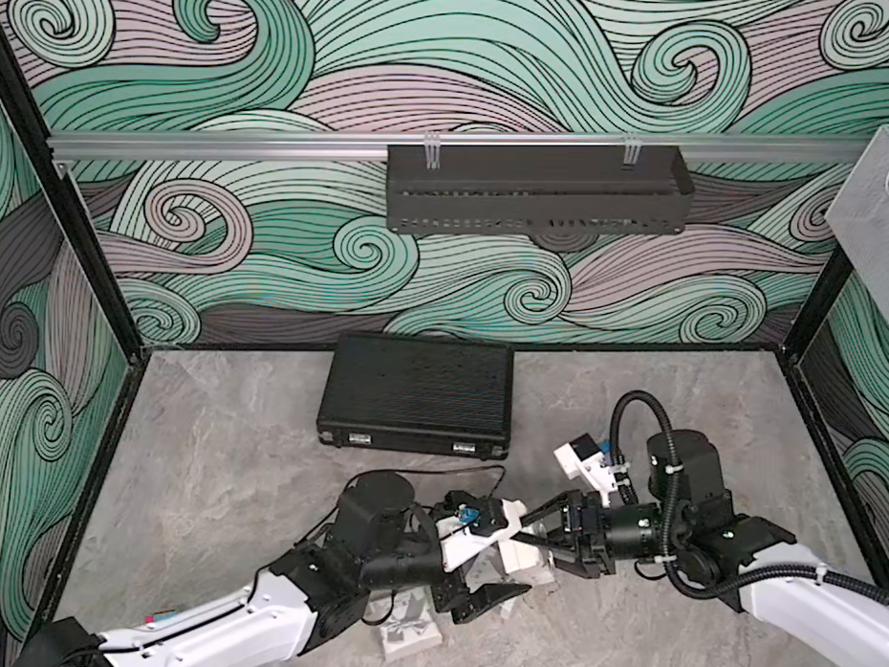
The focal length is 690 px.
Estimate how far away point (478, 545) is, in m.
0.68
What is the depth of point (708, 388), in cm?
117.9
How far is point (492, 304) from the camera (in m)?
1.22
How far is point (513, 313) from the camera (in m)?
1.23
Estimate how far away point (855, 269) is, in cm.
95.2
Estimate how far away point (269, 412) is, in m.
1.14
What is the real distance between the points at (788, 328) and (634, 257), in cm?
34.0
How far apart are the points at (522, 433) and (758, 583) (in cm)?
55.3
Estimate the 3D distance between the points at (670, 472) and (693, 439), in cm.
5.1
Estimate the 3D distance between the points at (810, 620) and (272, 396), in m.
0.87
